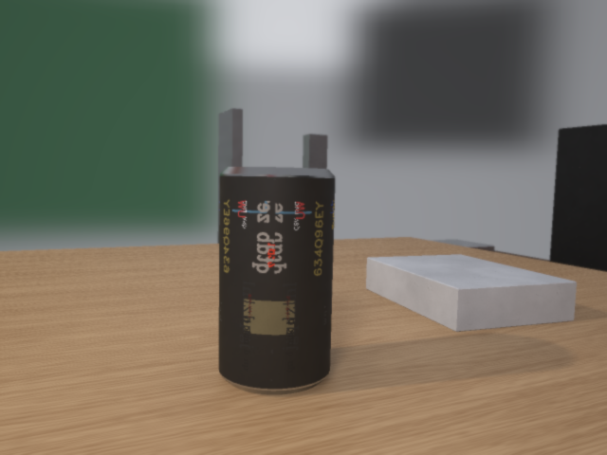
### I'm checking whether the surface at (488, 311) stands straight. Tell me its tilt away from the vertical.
0°

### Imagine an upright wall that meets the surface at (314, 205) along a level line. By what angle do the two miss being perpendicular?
90°

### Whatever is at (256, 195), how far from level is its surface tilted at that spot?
90°

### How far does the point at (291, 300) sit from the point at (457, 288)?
17.9 cm

